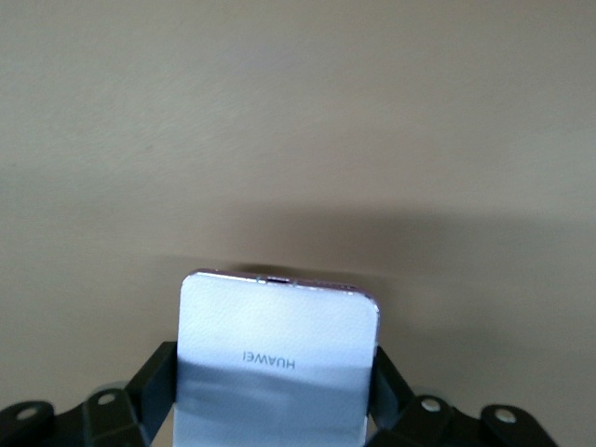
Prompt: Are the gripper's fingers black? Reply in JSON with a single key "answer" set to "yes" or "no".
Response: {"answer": "yes"}

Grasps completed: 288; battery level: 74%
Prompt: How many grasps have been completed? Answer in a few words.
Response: 288 grasps

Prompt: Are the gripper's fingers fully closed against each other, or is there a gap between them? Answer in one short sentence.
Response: The gripper is partly open, with a gap between its fingers.

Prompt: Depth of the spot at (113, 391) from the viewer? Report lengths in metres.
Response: 0.114

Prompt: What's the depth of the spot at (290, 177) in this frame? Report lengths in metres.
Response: 0.169

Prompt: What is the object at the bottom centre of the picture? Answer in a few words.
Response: a light-coloured Huawei phone

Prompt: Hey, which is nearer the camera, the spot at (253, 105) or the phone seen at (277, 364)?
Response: phone seen at (277, 364)

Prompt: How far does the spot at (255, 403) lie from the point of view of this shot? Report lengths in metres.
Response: 0.132

